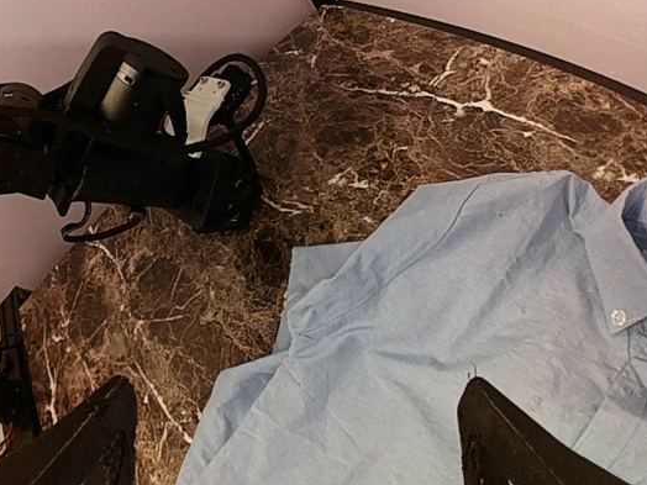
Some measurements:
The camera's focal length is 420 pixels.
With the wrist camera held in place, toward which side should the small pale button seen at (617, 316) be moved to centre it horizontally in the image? Left.
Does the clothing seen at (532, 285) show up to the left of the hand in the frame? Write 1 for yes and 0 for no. 0
